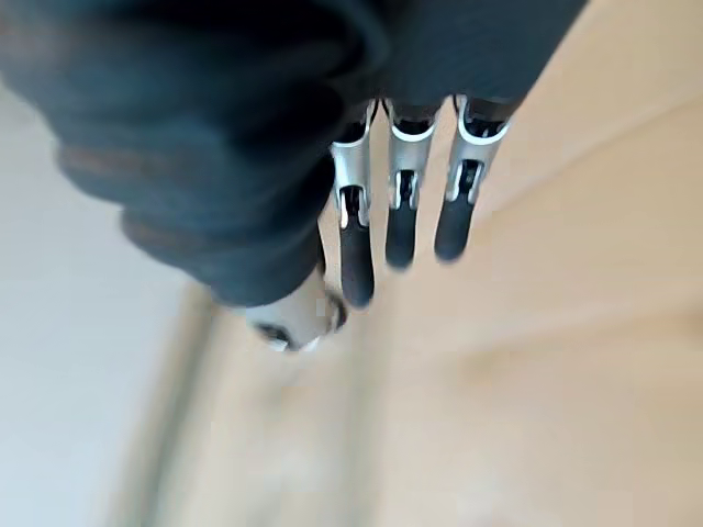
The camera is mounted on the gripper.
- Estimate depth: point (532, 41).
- Around 6.1 centimetres.
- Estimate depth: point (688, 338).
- Around 25.9 centimetres.
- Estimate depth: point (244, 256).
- Around 9.2 centimetres.
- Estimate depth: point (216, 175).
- Around 6.0 centimetres.
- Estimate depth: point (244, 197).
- Around 6.8 centimetres.
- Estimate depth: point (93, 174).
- Around 6.2 centimetres.
